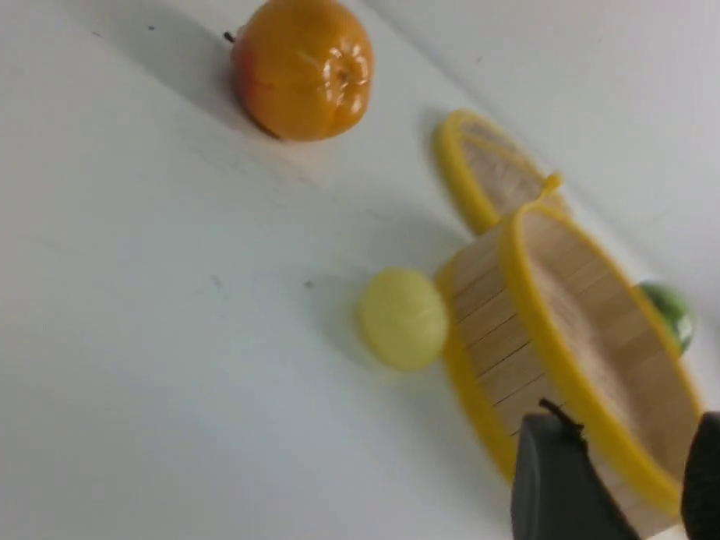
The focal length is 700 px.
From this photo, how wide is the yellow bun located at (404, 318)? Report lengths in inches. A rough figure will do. About 2 inches, judging by the image.
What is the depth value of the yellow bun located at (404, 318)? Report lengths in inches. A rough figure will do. Looks like 14 inches.
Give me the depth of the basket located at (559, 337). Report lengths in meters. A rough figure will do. Roughly 0.37 meters from the viewpoint.
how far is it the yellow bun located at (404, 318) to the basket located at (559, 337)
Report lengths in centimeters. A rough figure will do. About 9 centimeters.
